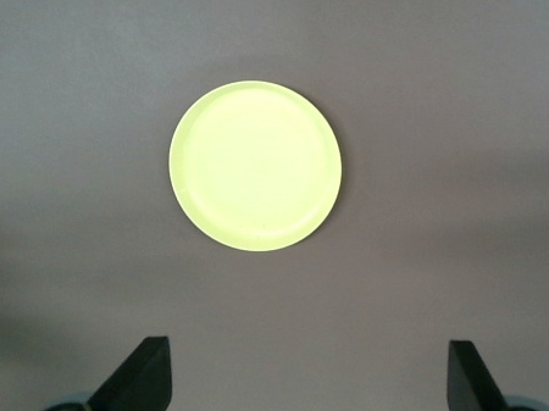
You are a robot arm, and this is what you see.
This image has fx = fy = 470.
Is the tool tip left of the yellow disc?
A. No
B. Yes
A.
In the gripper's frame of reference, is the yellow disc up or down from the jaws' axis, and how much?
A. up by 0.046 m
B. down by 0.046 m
A.
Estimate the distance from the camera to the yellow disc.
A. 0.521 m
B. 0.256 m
A.
